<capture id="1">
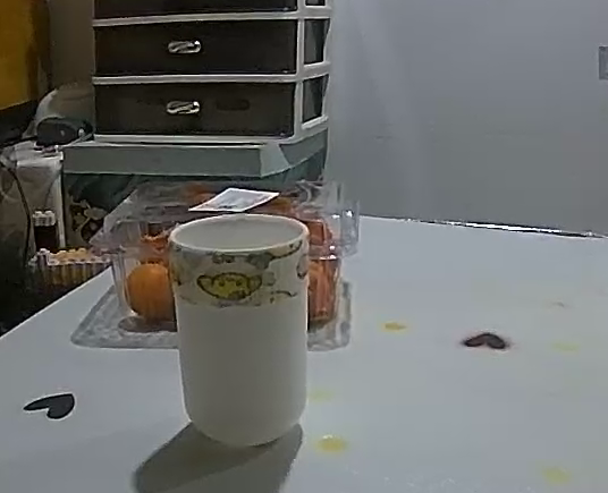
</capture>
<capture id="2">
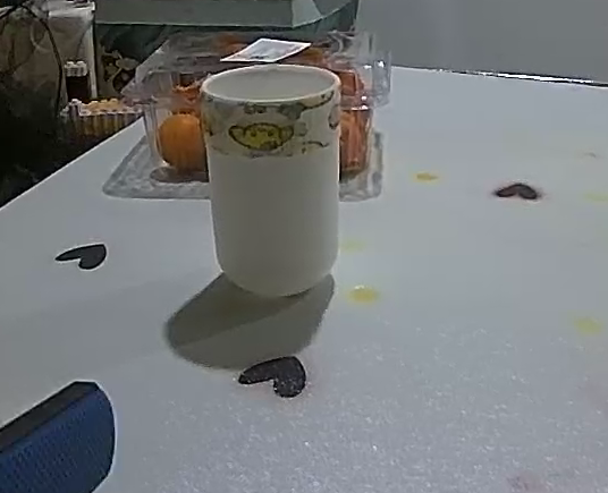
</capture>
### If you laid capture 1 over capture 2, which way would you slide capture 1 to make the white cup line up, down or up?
up

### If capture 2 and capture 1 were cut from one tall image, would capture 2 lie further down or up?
down

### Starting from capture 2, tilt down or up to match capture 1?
up

